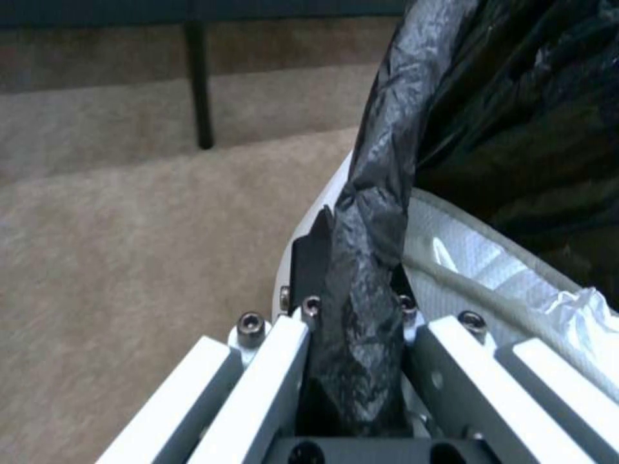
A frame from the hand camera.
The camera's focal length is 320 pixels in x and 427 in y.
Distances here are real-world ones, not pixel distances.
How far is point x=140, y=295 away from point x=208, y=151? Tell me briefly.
Roughly 19.6 cm in a straight line.
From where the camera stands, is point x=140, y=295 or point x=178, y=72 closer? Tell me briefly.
The closer one is point x=140, y=295.
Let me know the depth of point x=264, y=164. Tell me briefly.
Approximately 52.1 cm.
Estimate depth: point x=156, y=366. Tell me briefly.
The camera is 38.1 cm from point x=156, y=366.
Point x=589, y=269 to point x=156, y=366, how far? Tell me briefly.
That's roughly 41.5 cm.
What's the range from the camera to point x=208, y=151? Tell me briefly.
About 50.8 cm from the camera.
